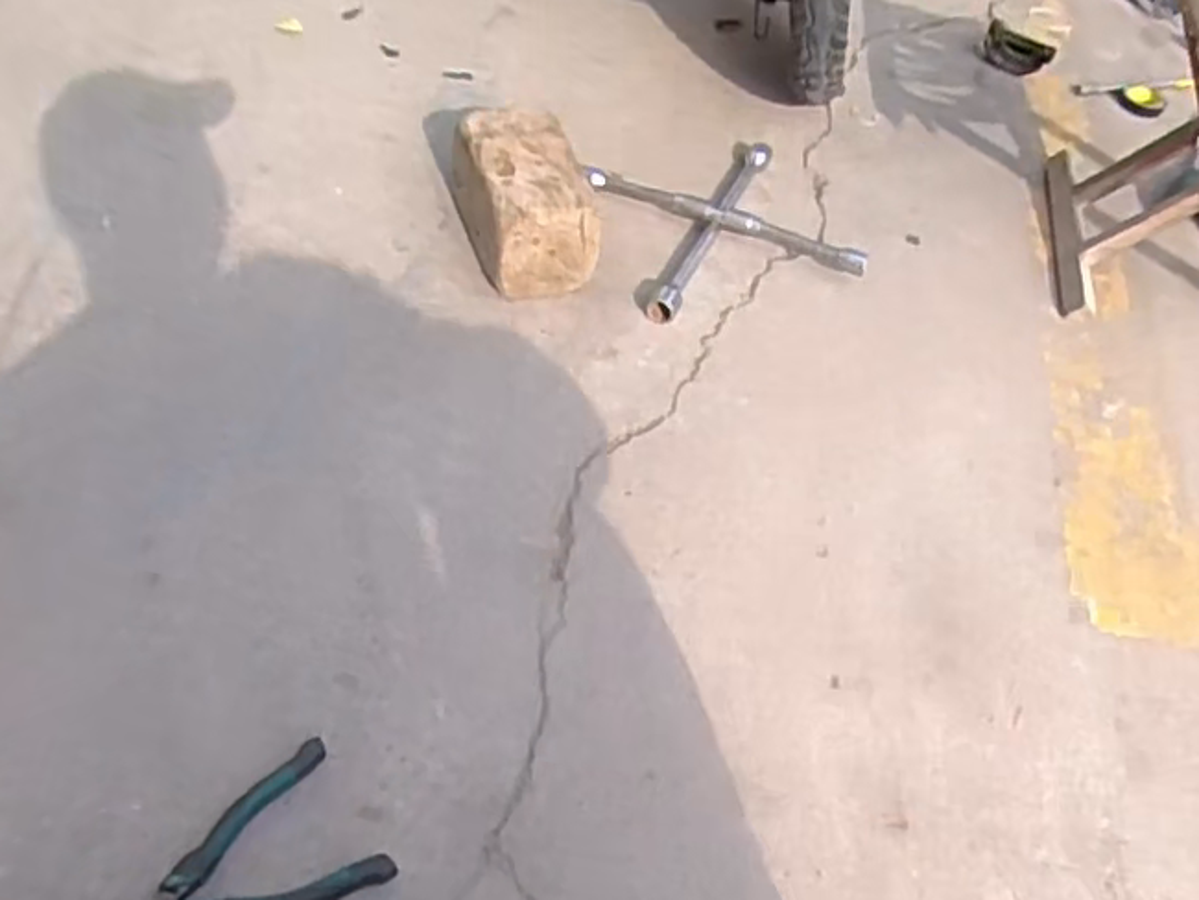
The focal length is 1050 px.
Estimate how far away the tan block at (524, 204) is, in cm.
114.4
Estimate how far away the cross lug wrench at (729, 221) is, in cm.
122.0
